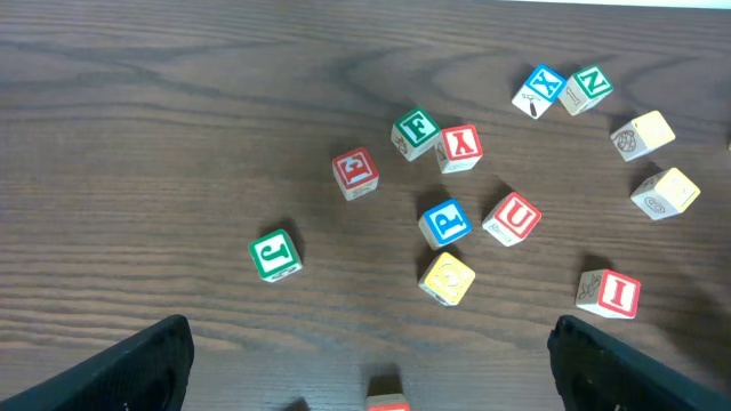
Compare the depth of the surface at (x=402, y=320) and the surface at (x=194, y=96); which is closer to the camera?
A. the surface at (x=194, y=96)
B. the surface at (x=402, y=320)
B
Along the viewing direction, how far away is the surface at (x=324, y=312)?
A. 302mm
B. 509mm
A
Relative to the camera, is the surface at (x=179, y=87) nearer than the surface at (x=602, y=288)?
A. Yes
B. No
B
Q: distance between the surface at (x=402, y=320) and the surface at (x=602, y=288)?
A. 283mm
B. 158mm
B
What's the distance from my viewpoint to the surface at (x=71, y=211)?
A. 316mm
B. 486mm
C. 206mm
A
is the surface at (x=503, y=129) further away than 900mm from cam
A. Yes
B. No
B
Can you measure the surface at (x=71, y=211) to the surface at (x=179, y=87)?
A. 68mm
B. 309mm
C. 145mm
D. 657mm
C
